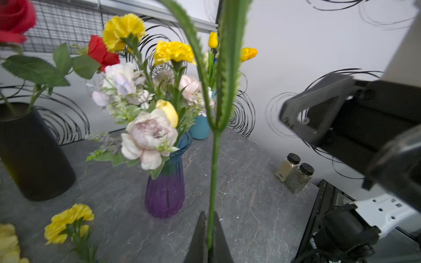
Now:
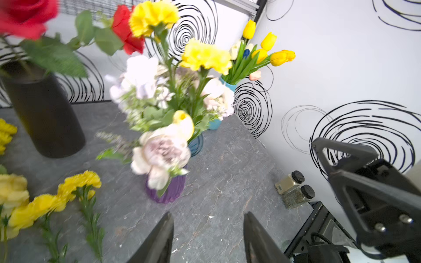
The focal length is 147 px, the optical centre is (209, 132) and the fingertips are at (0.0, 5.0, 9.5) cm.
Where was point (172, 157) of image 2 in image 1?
[159, 133]
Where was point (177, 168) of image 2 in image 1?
[167, 145]
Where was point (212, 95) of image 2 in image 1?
[190, 89]
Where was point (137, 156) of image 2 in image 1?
[125, 140]
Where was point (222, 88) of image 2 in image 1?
[198, 83]
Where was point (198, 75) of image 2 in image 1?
[173, 73]
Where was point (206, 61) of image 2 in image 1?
[175, 51]
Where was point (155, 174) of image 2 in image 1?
[147, 159]
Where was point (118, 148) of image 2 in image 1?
[106, 144]
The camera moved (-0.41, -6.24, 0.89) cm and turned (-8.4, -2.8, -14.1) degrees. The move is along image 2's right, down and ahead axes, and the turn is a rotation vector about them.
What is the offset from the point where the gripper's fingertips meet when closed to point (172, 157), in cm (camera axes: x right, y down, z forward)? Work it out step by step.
In image 1: (159, 133)
Lens distortion: small
Corrected for the turn = (159, 133) rotated by (8.4, 2.8, 14.1) degrees = (170, 100)
Shift in y = 100 - 157 = -57 px
Pixels from centre = 100 - 132 = -32 px
Depth = (focal length * move down - pixels from centre * move ahead) / shift = (147 * (-6.24) - (-32) * 0.89) / (-57) = (-917.28 - (-28.48)) / (-57) = -888.8 / (-57) = 15.6 cm
Right of the camera ~ -3.9 cm
Down from the camera ~ 2.5 cm
Offset = (right, down, depth) - fingertips = (-3.9, 2.5, 15.6) - (0.0, 5.0, 9.5) = (-3.9, -2.5, 6.1) cm
Between the fingers? no
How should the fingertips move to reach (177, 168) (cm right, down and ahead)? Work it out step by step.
In image 1: (167, 145)
Lens distortion: small
Corrected for the turn = (167, 145) rotated by (8.4, 2.8, 14.1) degrees = (175, 114)
Shift in y = 114 - 168 = -54 px
Pixels from centre = 114 - 132 = -18 px
Depth = (focal length * move down - pixels from centre * move ahead) / shift = (147 * (-6.24) - (-18) * 0.89) / (-54) = (-917.28 - (-16.02)) / (-54) = -901.26 / (-54) = 16.7 cm
Right of the camera ~ -3.6 cm
Down from the camera ~ 3.8 cm
Offset = (right, down, depth) - fingertips = (-3.6, 3.8, 16.7) - (0.0, 5.0, 9.5) = (-3.6, -1.2, 7.2) cm
Between the fingers? no
